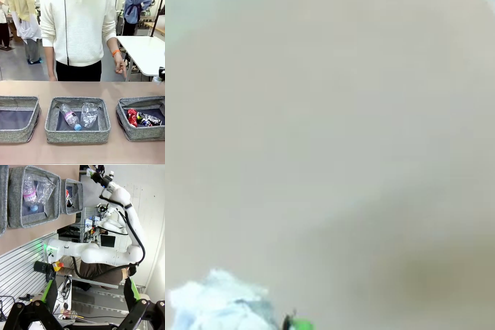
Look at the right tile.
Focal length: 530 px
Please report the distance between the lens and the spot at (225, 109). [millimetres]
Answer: ~298 millimetres
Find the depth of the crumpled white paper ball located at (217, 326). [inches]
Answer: ~4.9 inches
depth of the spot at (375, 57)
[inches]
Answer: ~11.1 inches
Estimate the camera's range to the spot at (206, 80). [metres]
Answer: ~0.303 metres
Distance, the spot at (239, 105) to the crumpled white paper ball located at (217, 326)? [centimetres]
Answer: ~18.9 centimetres
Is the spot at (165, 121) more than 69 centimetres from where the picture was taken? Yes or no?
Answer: No
